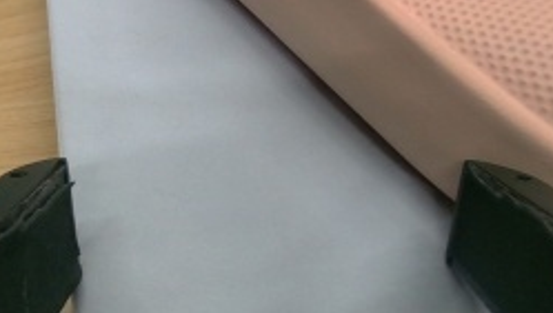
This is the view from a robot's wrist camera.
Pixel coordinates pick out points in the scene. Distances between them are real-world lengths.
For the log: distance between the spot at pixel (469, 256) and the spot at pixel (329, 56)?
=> 5.9 cm
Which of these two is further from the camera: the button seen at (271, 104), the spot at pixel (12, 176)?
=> No button in view, so I can't say.
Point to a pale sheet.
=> (229, 260)
